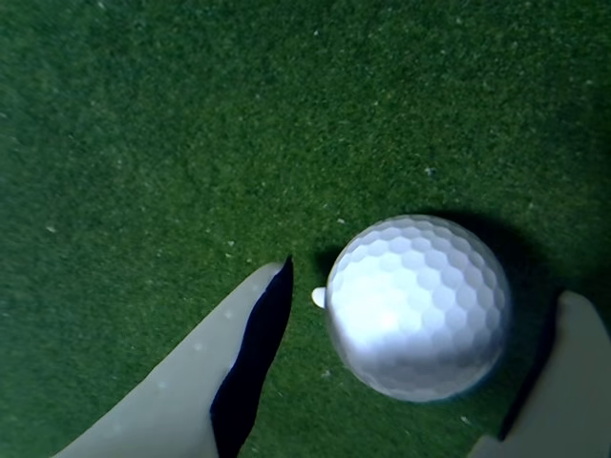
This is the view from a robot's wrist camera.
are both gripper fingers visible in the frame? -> yes, one on each side
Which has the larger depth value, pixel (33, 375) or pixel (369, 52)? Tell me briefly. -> I think pixel (33, 375).
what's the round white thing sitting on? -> green turf-like surface
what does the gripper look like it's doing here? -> It looks like it's lining up its fingers to pick up a golf ball.
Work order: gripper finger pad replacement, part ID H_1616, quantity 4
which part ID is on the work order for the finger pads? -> The part ID is H_1616.
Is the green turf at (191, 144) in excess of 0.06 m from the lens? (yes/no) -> yes
